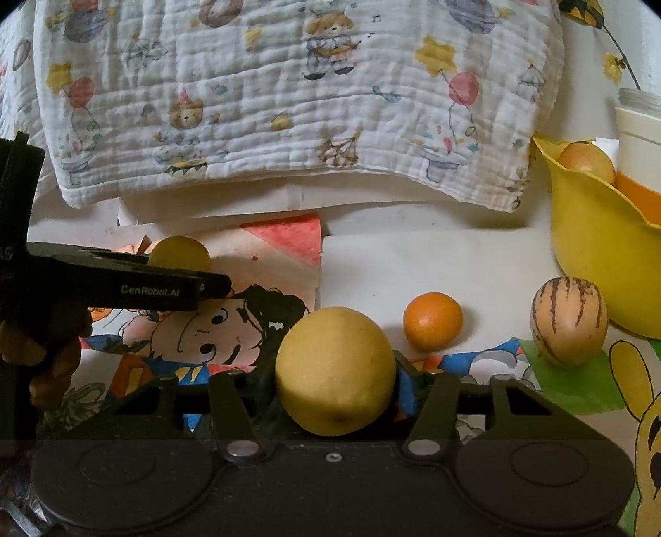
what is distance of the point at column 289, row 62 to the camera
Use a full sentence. The range from the camera to the point at column 289, row 62 is 18.3 centimetres.
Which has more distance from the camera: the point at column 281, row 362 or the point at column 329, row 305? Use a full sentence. Between the point at column 329, row 305 and the point at column 281, row 362, the object deeper in the scene is the point at column 329, row 305.
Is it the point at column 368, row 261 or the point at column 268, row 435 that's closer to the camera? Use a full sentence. Between the point at column 268, row 435 and the point at column 368, row 261, the nearer to the camera turns out to be the point at column 268, row 435.
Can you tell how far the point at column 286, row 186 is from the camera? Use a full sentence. The point at column 286, row 186 has a depth from the camera of 25.4 centimetres.
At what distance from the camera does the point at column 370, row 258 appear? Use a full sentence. The camera is separated from the point at column 370, row 258 by 25.8 centimetres.
